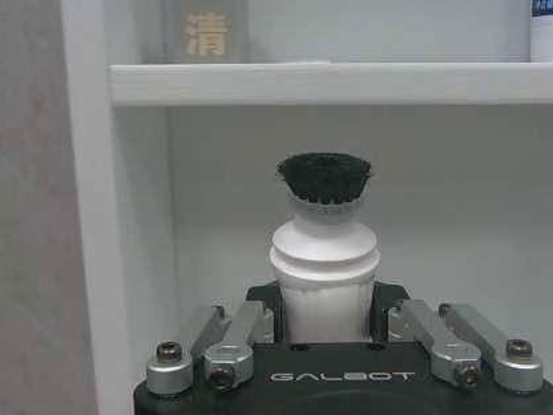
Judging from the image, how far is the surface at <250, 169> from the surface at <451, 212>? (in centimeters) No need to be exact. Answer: 13 cm or so.
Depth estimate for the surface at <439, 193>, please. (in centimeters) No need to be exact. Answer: Around 33 cm.
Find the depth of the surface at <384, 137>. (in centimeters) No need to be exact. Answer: Roughly 32 cm from the viewpoint.
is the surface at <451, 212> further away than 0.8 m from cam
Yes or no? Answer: No.
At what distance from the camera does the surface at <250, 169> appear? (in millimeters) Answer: 328 mm, roughly.
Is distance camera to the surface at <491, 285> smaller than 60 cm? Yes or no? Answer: Yes.
